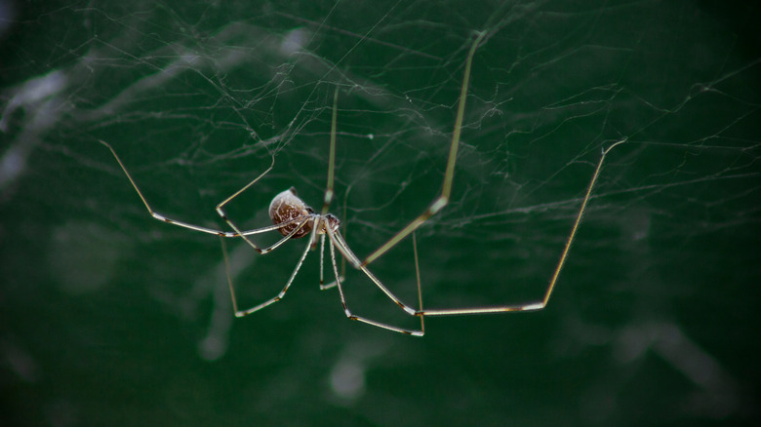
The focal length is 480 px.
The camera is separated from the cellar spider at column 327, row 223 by 4.3 centimeters.
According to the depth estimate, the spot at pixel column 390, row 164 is 5.4 centimeters from the camera.
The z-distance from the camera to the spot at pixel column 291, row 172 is 5.3 centimeters.
